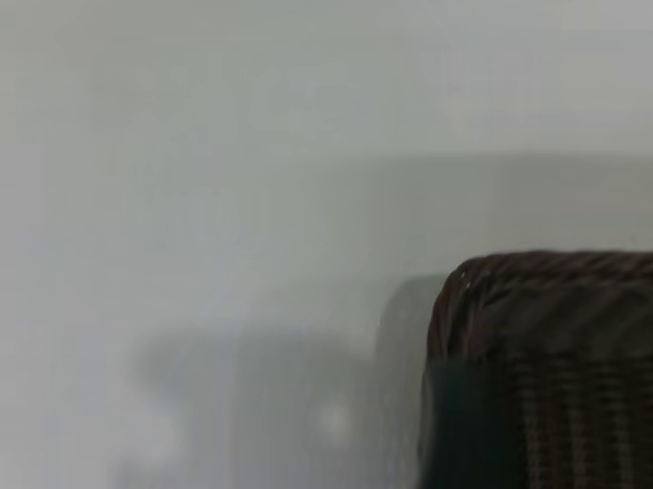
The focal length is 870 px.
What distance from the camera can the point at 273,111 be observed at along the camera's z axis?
0.43 meters

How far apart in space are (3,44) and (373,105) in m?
0.18

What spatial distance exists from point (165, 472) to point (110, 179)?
0.449 feet

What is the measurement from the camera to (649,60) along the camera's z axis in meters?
0.44

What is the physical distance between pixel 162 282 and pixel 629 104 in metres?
0.24

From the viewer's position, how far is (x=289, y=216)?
0.41 m

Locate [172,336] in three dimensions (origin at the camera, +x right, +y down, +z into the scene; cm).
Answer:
(-7.0, 4.2, 39.4)

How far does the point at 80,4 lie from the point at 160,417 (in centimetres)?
20.6

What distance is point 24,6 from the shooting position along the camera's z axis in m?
0.42

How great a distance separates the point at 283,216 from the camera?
41.4 cm

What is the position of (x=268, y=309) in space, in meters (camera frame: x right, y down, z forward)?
(-0.027, 0.030, 0.402)

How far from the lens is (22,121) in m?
0.41

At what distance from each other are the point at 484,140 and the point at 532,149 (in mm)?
24

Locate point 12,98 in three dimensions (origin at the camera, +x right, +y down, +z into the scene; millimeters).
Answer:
(-150, -70, 413)

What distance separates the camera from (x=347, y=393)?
0.40 metres

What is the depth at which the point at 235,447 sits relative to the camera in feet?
1.26

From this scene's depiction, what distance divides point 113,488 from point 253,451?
0.202 feet

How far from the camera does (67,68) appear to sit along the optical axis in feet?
1.38
